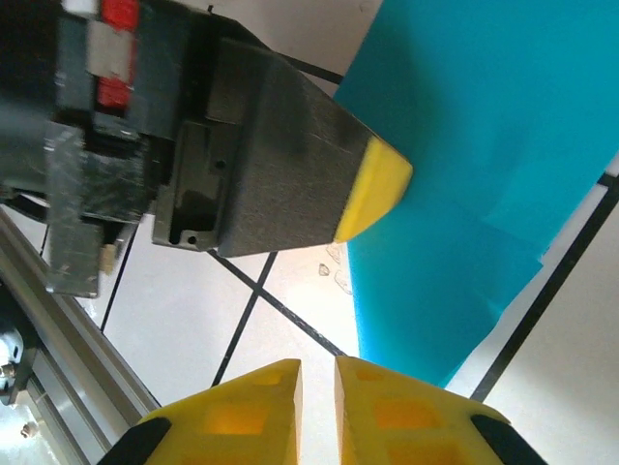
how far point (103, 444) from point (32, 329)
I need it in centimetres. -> 12.3 cm
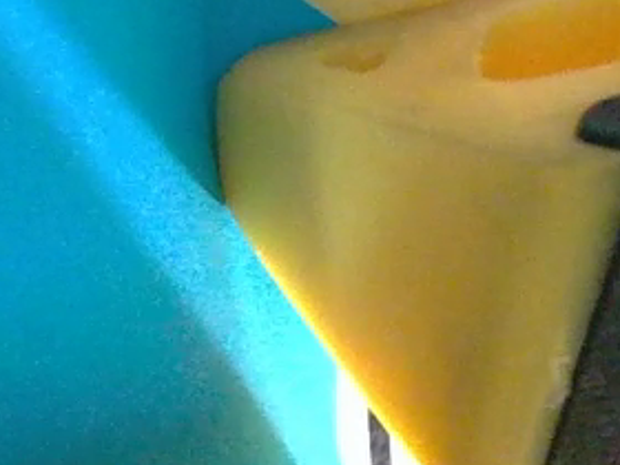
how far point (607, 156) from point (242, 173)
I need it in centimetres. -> 3.6 cm
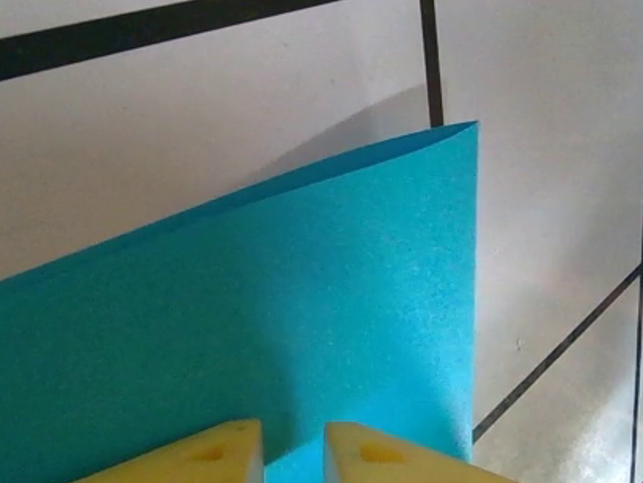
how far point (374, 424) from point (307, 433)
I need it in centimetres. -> 1.7 cm
